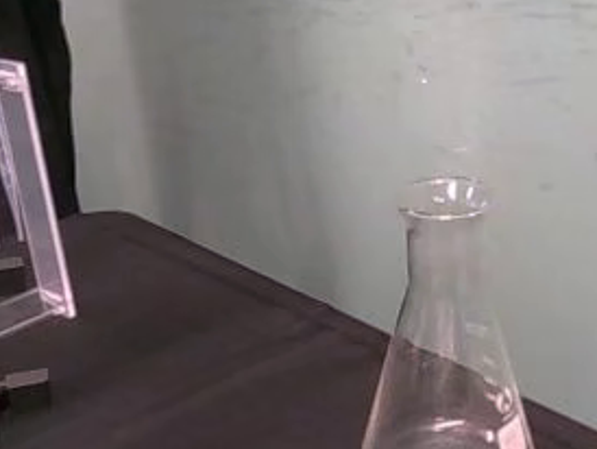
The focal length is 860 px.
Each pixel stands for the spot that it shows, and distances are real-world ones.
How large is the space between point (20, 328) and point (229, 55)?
582mm

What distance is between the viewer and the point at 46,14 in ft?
3.862

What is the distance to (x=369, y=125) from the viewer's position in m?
0.945

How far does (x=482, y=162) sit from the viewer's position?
0.830 metres

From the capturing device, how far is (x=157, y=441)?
0.483 m

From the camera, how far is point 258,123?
1118 millimetres

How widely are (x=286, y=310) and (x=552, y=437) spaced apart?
22.3 cm

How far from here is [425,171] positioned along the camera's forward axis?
896 mm

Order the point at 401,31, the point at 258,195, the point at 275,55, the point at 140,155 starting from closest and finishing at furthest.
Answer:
the point at 401,31 → the point at 275,55 → the point at 258,195 → the point at 140,155

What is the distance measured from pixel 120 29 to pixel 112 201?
350mm

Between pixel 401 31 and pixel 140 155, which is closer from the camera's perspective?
pixel 401 31

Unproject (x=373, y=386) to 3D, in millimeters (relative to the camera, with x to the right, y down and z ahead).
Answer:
(45, 98, 516)

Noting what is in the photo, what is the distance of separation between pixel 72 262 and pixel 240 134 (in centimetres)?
45.4

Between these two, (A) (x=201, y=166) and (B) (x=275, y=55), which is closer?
(B) (x=275, y=55)

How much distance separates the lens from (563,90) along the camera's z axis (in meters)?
0.736

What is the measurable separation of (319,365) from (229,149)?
26.93 inches

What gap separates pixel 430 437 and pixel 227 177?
2.811 ft

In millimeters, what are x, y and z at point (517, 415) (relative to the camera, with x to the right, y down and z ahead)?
(101, 89, 401)

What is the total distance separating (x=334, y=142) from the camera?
1.003 meters

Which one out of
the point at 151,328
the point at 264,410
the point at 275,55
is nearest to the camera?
the point at 264,410

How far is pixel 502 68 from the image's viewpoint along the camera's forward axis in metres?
0.780

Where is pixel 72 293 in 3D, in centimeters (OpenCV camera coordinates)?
(-18.5, 5.6, 69.0)

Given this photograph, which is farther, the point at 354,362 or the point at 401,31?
the point at 401,31
